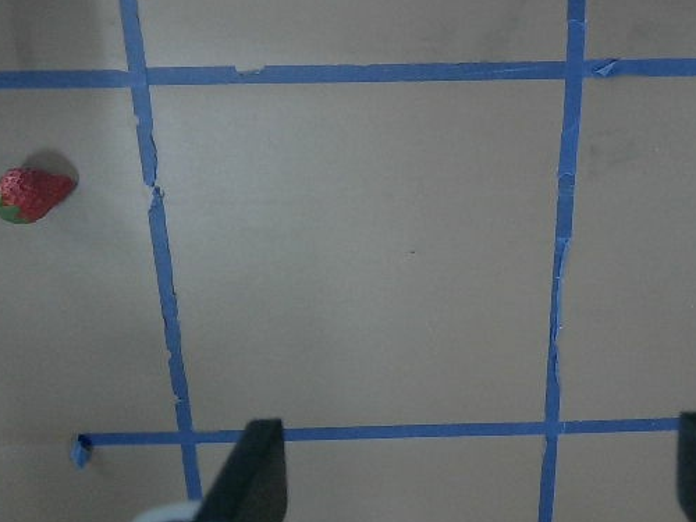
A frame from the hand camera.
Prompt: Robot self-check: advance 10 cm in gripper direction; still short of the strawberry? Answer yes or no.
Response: yes

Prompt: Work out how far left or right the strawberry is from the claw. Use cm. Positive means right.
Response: -23.1

